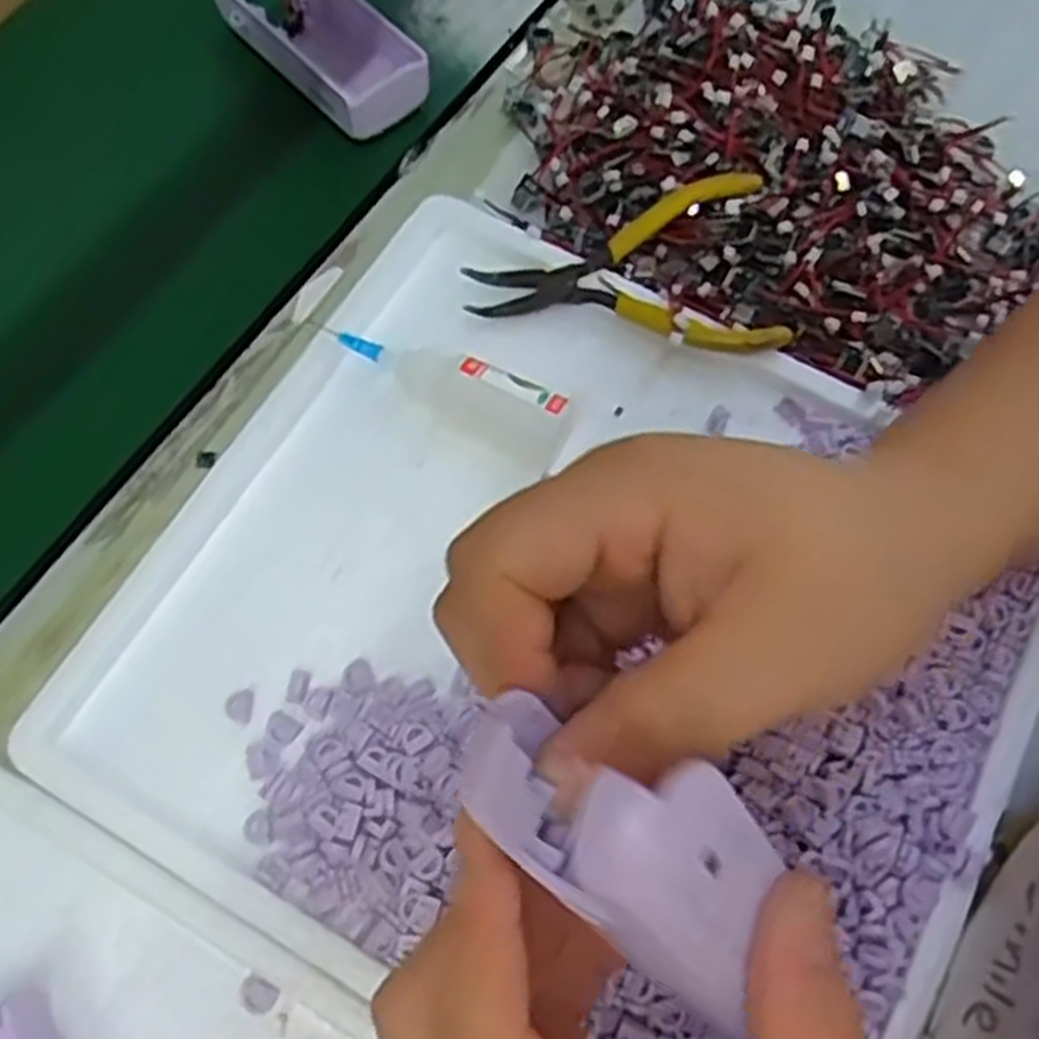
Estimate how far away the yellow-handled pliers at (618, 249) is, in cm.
35.7
